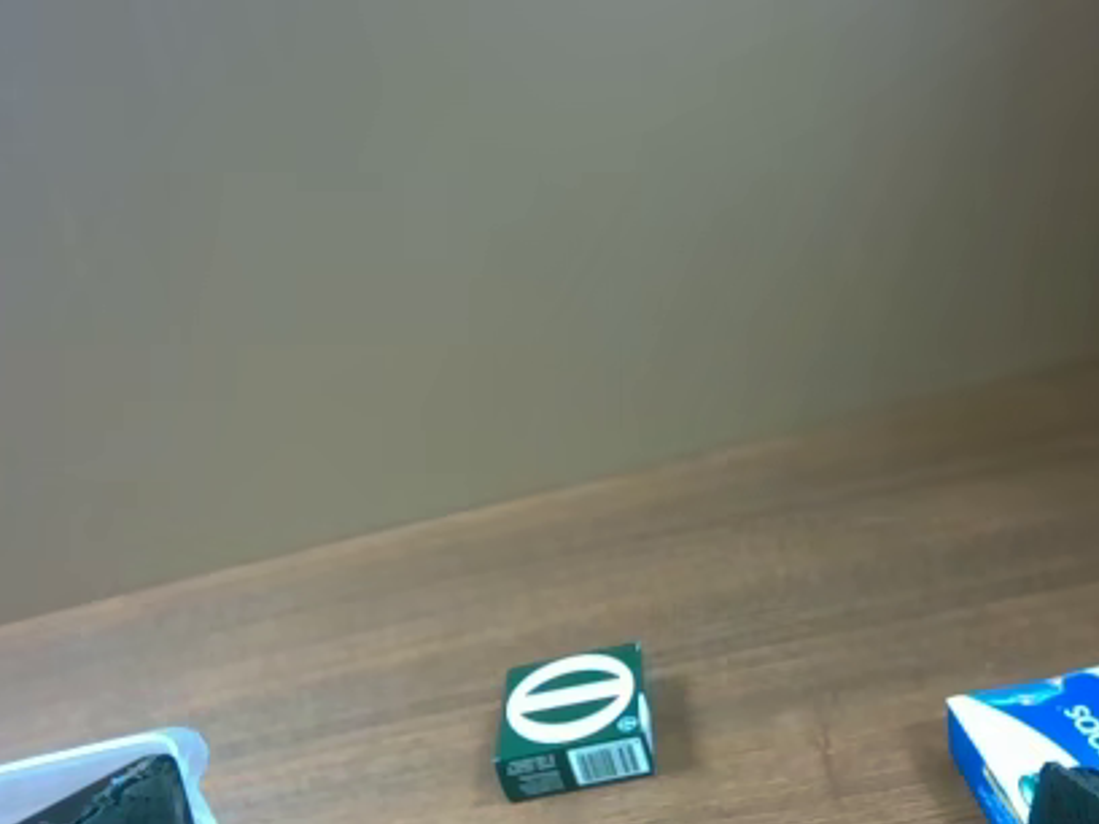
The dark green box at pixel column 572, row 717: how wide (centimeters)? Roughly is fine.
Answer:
Close to 6 cm.
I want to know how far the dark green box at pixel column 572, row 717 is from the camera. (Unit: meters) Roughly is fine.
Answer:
About 0.37 m.
